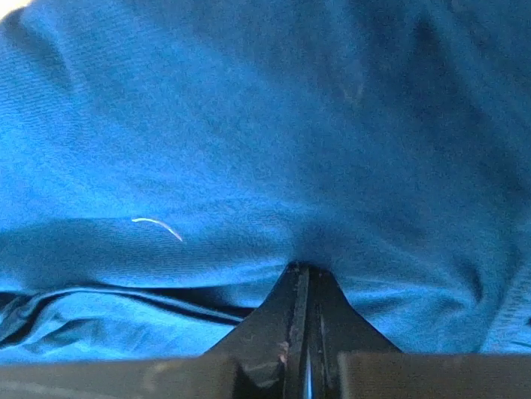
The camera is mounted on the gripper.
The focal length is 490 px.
In 3D, how far are the fingertips from the navy t-shirt near x=289, y=113 (millimetres)? Return JSON. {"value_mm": 58}
